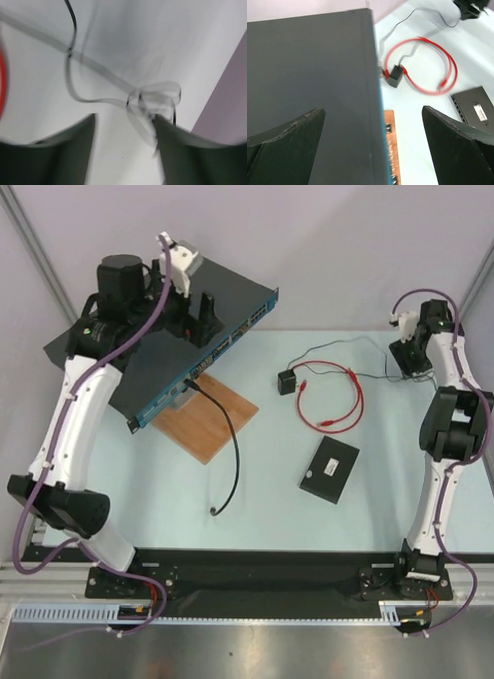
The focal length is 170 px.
Give me the depth of the switch port near (459, 109). Answer in a sentence. The z-distance from the camera to the switch port near (459, 109) is 0.526 m.
Distance from the switch port near (459, 109) to the spot at pixel (355, 62)? Answer in a sentence. Taking depth into account, the spot at pixel (355, 62) and the switch port near (459, 109) are 0.410 m apart.
Work out which of the spot at pixel (351, 178) and the spot at pixel (250, 139) is closer to the camera. Answer in a sentence. Measured from the camera, the closer of the spot at pixel (351, 178) and the spot at pixel (250, 139) is the spot at pixel (250, 139).
Does the camera see the spot at pixel (260, 51) at a greater distance than the spot at pixel (451, 142)? (Y/N) Y
From where the camera stands, is the spot at pixel (321, 5) or the spot at pixel (366, 33) closer? Answer in a sentence. Of the spot at pixel (321, 5) and the spot at pixel (366, 33), the one in front from the camera's view is the spot at pixel (366, 33).
